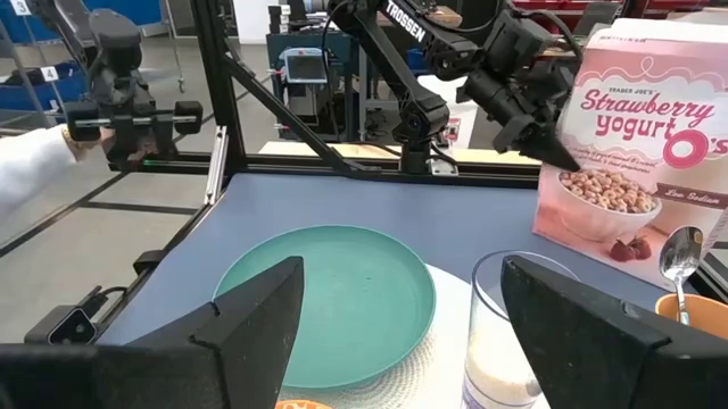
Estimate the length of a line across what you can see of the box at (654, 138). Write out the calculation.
Physical span ≈ 29.7 cm
Edge pixels: (609, 263), (696, 25)
Span in the image = √((696 - 609)² + (263 - 25)²) = 253 px
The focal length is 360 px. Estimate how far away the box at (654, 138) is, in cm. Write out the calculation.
Distance from the camera = focal length × physical span / span in the image = 360 × 29.7 / 253 = 42.3 cm
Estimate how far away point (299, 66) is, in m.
2.548
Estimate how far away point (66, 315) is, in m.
0.371
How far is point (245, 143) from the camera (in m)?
0.781
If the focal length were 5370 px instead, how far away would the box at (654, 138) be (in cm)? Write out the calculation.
Distance from the camera = focal length × physical span / span in the image = 5370 × 29.7 / 253 = 630.4 cm
